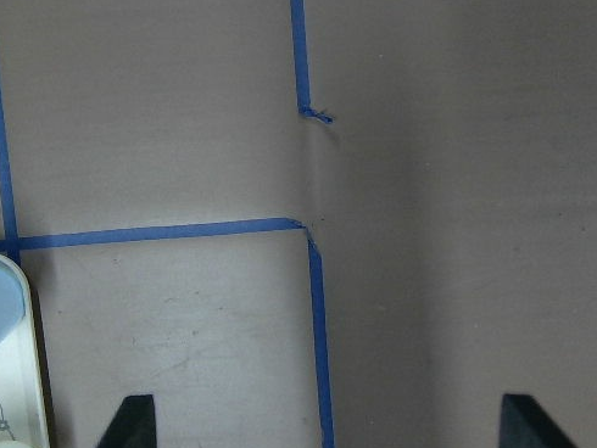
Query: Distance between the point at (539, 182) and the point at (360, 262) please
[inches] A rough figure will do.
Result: 6
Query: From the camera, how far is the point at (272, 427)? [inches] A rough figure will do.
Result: 18
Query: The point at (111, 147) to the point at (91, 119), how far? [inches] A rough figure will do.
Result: 1
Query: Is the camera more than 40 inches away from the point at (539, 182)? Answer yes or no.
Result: No
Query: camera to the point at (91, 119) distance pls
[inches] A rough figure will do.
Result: 17
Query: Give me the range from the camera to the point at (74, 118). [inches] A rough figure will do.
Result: 17
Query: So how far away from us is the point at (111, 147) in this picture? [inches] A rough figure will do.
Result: 17
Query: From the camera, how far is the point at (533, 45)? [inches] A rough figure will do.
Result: 17
